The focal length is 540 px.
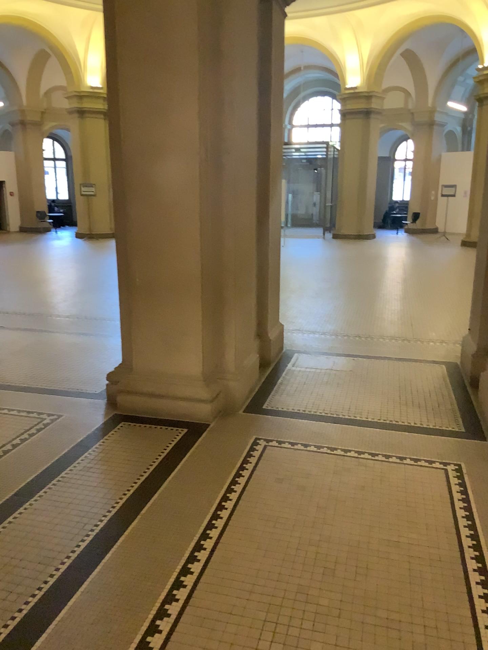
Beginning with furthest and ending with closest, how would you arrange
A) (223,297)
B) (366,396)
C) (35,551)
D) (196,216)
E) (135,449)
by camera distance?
1. (366,396)
2. (223,297)
3. (196,216)
4. (135,449)
5. (35,551)

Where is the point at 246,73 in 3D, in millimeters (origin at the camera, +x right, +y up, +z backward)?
(24, 1667, -3680)

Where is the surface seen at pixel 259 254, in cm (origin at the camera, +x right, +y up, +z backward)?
(12, 48, -405)

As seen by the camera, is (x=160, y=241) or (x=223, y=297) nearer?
(x=160, y=241)

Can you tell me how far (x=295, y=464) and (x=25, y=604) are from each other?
158 cm

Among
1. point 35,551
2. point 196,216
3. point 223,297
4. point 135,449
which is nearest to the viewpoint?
point 35,551

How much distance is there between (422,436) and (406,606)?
158 cm

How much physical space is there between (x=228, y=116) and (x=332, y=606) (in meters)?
3.01

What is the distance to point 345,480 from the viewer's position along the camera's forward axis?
294 centimetres

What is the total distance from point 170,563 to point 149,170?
7.75 feet

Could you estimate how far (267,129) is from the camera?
3.83 meters

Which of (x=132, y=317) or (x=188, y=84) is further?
(x=132, y=317)

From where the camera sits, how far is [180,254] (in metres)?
3.59

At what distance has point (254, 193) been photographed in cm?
391

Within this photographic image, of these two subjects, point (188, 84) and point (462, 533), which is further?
point (188, 84)

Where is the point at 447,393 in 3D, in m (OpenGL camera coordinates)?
(1.58, -0.59, -4.17)

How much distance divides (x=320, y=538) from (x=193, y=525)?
588mm

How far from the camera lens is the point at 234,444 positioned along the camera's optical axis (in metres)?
3.35

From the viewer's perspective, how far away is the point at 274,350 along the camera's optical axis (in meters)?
4.61

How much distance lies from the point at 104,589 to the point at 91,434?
146cm

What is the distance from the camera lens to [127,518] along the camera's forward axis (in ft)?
8.46

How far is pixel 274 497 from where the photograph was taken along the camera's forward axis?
2.77 meters

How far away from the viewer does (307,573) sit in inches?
86.8
